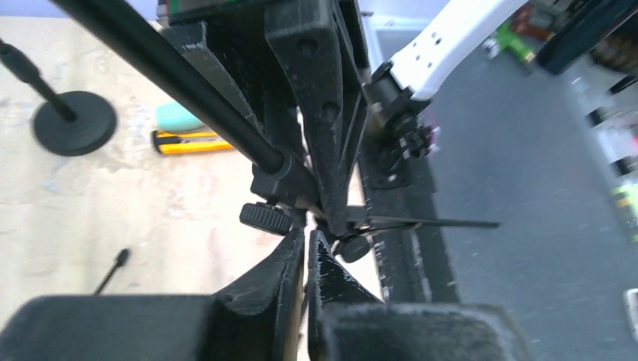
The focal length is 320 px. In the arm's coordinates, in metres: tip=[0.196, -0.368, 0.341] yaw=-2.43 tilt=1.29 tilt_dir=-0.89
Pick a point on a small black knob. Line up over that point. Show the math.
Small black knob: pixel (262, 216)
Spot straight below the gripper: (289, 304)
Gap right in the picture ≈ -0.019 m
Gap up in the picture ≈ 0.002 m
Picture right, in the arm's axes = (cos(yaw), sin(yaw)) = (cos(-2.43), sin(-2.43)) = (-0.757, -0.653)
Picture up, in the arm's axes = (-sin(yaw), cos(yaw)) = (0.653, -0.757)
Move = gap right · picture right + gap up · picture up = -0.019 · (-0.757, -0.653) + 0.002 · (0.653, -0.757) = (0.016, 0.011) m
Target = tip + move = (0.196, -0.368) + (0.016, 0.011) = (0.212, -0.357) m
Length of the move = √(0.016² + 0.011²) = 0.019 m
Lined up already (within 0.02 m)? 0.019 < 0.02, so yes
